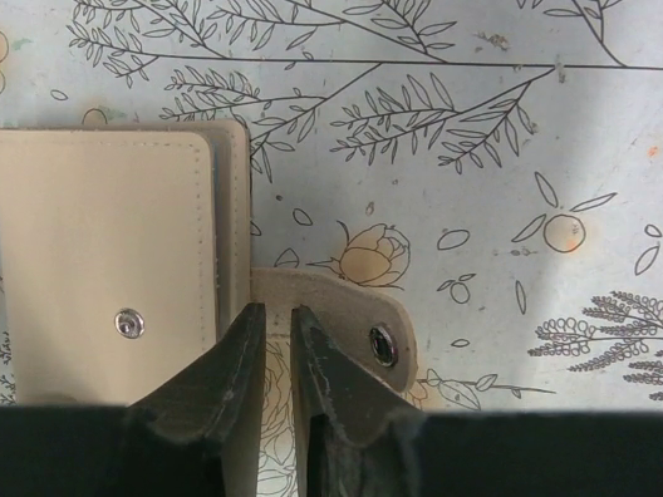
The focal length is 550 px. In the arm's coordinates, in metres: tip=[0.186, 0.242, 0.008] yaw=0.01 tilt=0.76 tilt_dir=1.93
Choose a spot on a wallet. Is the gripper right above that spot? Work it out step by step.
Wallet: at (124, 211)
Spot straight below the gripper: (282, 314)
Offset right in the image ≈ -0.037 m
Offset up in the image ≈ 0.030 m
Image right, in the arm's axes = (cos(yaw), sin(yaw)) = (cos(0.01), sin(0.01)) = (1.000, 0.010)
Image up, in the arm's axes = (-sin(yaw), cos(yaw)) = (-0.010, 1.000)
Move = offset right × image right + offset up × image up = -0.037 × (1.000, 0.010) + 0.030 × (-0.010, 1.000) = (-0.037, 0.030) m
Goal = tip + move = (0.186, 0.242) + (-0.037, 0.030) = (0.149, 0.272) m
Length of the move = √((-0.037)² + 0.030²) = 0.048 m
Lined up (within 0.02 m)? 0.048 ≥ 0.02, so no
